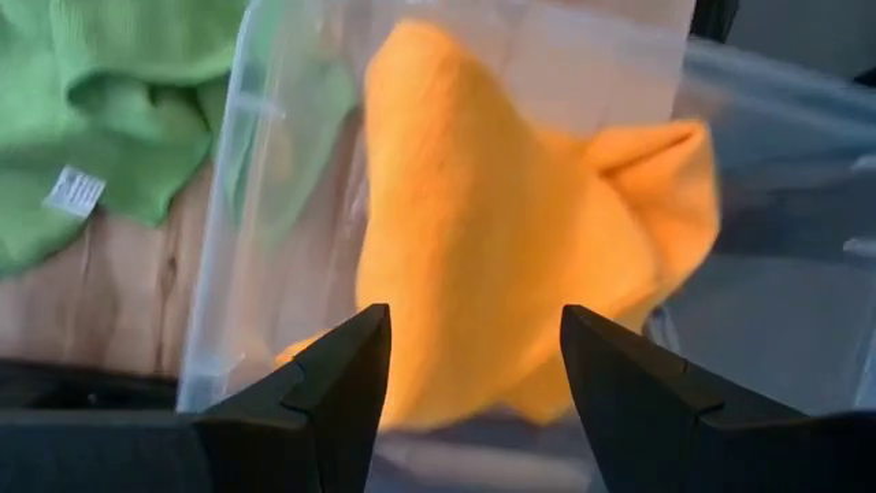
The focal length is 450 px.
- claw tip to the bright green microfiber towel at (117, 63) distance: 22.0 cm.
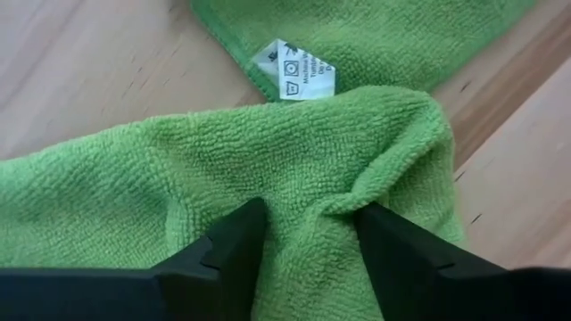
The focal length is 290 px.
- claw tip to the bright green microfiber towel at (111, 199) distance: 7.2 cm.
